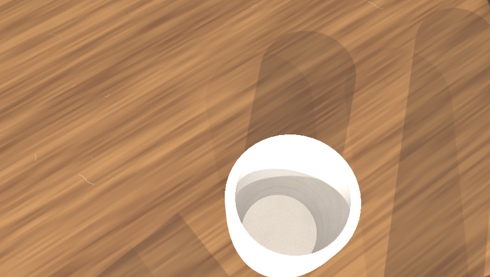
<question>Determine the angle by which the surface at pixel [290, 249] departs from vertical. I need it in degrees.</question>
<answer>90</answer>
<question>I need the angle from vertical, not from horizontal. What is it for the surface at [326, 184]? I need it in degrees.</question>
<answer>2</answer>
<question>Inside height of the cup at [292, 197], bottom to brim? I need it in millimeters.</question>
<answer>71</answer>
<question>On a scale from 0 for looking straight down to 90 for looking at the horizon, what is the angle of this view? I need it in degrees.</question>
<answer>22</answer>
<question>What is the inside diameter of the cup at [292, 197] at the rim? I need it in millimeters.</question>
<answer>50</answer>
